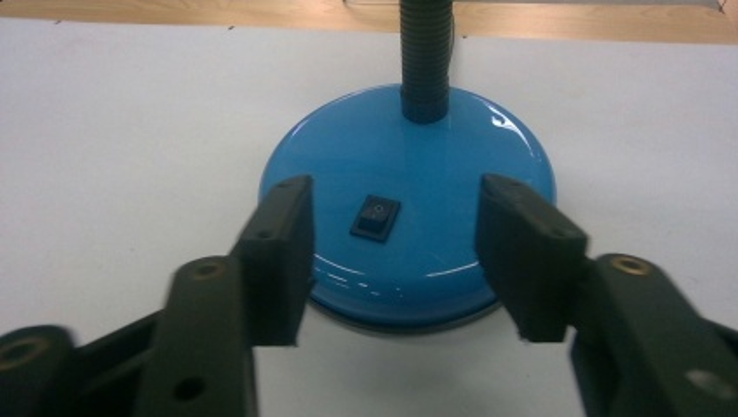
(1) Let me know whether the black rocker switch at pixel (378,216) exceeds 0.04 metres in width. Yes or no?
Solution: No.
